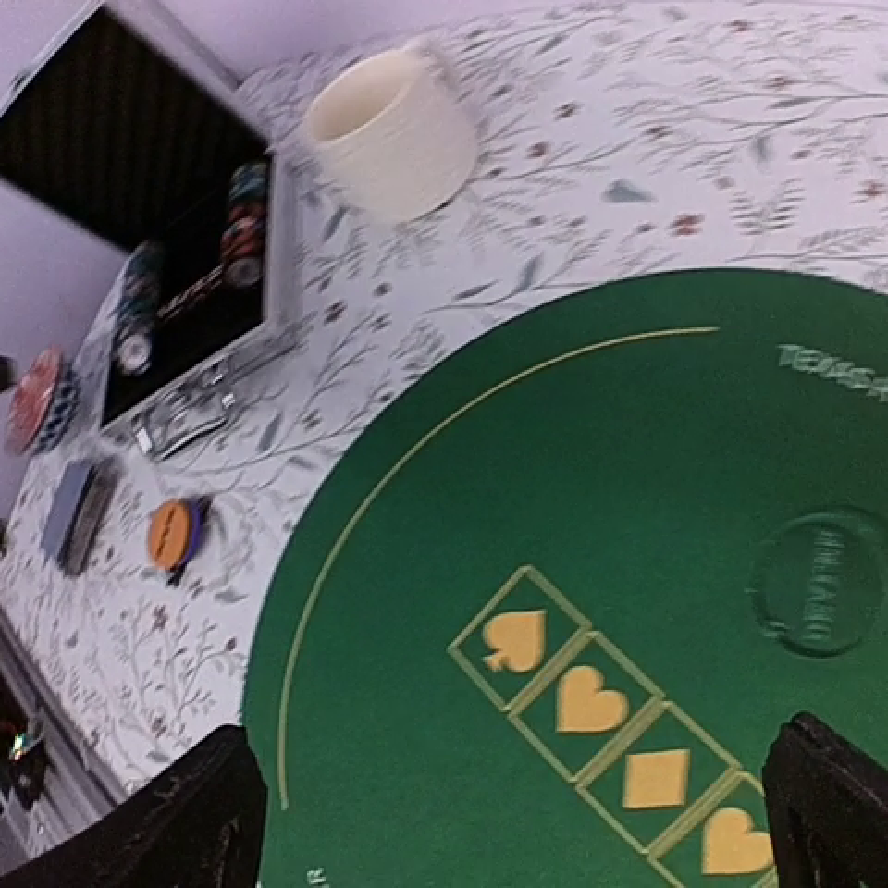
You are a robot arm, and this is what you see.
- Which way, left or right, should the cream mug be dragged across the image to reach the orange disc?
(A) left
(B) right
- (A)
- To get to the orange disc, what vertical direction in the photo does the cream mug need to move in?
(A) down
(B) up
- (A)
